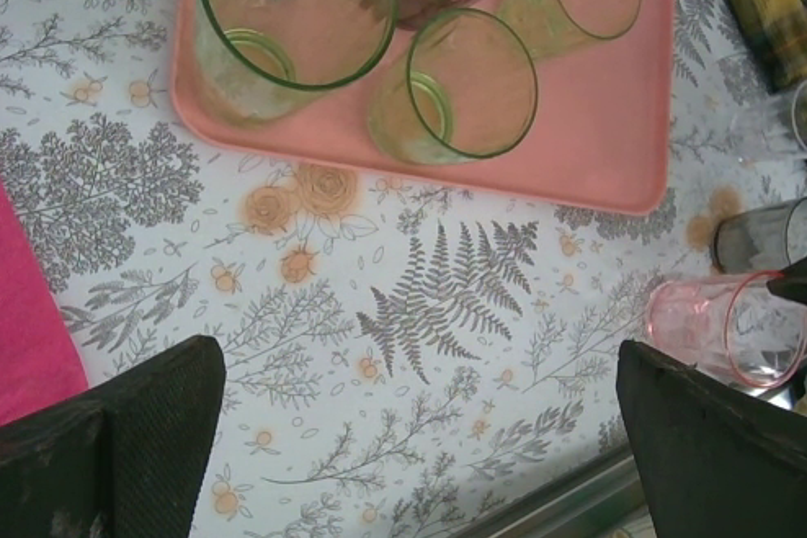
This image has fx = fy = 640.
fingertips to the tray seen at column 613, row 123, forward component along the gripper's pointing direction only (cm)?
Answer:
33.8cm along the approach axis.
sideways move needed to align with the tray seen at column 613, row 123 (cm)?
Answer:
15.5cm to the right, roughly.
